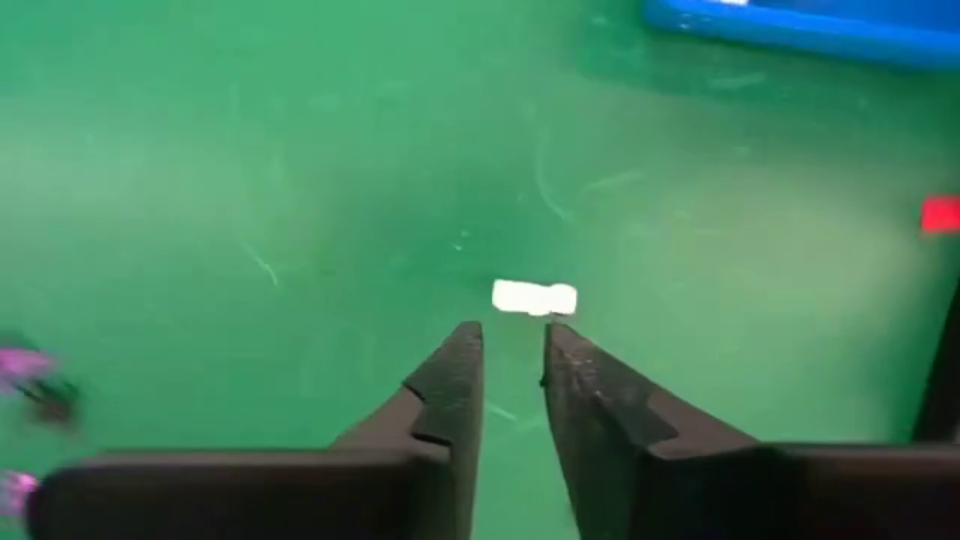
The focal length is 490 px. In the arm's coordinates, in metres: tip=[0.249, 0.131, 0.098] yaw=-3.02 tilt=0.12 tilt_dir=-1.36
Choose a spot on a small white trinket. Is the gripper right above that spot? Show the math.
Small white trinket: at (534, 297)
Going straight down, the gripper lands at: (507, 253)
Gap right in the picture ≈ 0.012 m
Gap up in the picture ≈ -0.020 m
Picture right, in the arm's axes = (cos(yaw), sin(yaw)) = (cos(-3.02), sin(-3.02)) = (-0.993, -0.121)
Picture up, in the arm's axes = (-sin(yaw), cos(yaw)) = (0.121, -0.993)
Move = gap right · picture right + gap up · picture up = 0.012 · (-0.993, -0.121) + (-0.020) · (0.121, -0.993) = (-0.014, 0.018) m
Target = tip + move = (0.249, 0.131) + (-0.014, 0.018) = (0.235, 0.149) m
Distance to move = √((-0.014)² + 0.018²) = 0.023 m
Lined up (within 0.02 m)? 0.023 ≥ 0.02, so no
